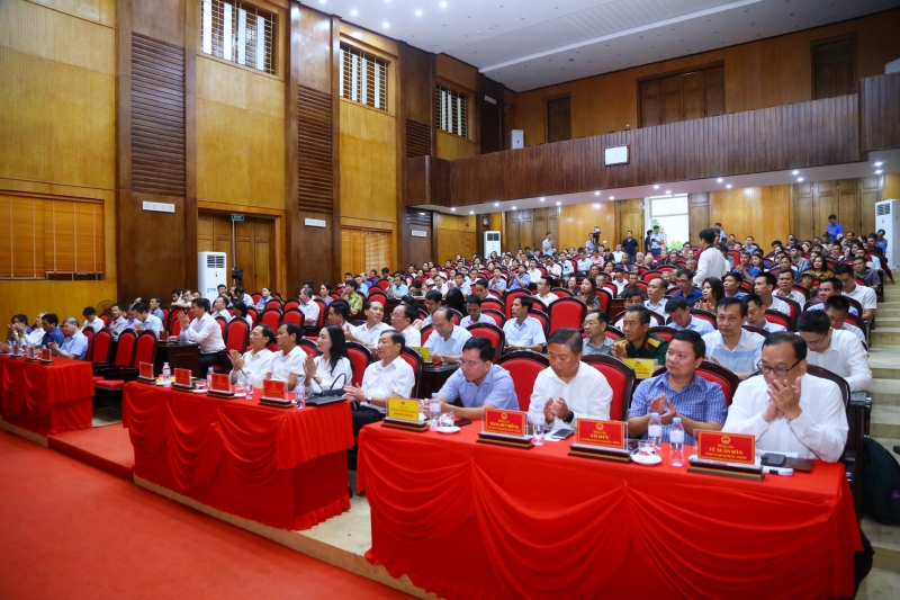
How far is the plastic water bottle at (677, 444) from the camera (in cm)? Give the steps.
Endpoints: (676, 416), (676, 467)
Real size ≈ 16.7 cm
Size in the image = 467 - 416 = 51 px
Focal length ≈ 560 px
Depth = focal length · real size / size in the image = 560 · 16.7 / 51 = 183.4 cm
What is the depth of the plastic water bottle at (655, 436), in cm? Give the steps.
Endpoints: (654, 412), (654, 453)
Real size ≈ 14.6 cm
Size in the image = 453 - 412 = 41 px
Depth = focal length · real size / size in the image = 560 · 14.6 / 41 = 199.4 cm
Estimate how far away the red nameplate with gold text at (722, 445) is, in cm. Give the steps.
Endpoints: (697, 444), (755, 449)
Real size ≈ 17.7 cm
Size in the image = √((755 - 697)² + (449 - 444)²) = 58 px
Depth = focal length · real size / size in the image = 560 · 17.7 / 58 = 170.9 cm
